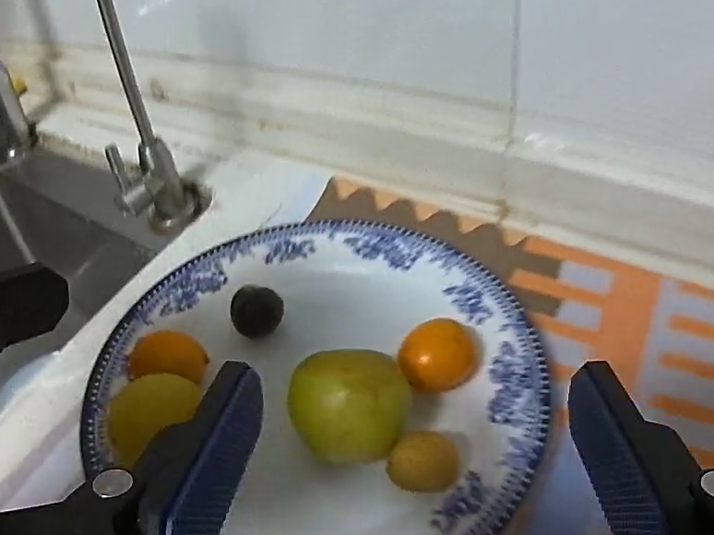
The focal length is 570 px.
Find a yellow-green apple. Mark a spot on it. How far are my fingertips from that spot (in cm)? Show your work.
Where the fingertips would meet: at (421, 372), depth: about 12.9 cm
Yellow-green apple: at (350, 405), depth: about 20.1 cm
Forward = object depth - fingertip depth = 20.1 - 12.9 = 7.2 cm
Right of the fingertips: about -2.6 cm
Down from the fingertips: about 3.3 cm
Straight-line distance = sqrt(forward^2 + right^2 + down^2) = sqrt(7.2^2 + (-2.6)^2 + 3.3^2) = 8.3 cm
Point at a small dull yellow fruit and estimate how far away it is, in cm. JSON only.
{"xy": [423, 460], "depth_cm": 20.5}
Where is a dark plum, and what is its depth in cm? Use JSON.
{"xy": [257, 311], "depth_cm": 26.7}
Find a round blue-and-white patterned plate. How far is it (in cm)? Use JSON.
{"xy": [505, 385], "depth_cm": 24.3}
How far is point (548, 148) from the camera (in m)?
0.32
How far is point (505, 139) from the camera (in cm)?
33.3
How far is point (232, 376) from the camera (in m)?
0.10
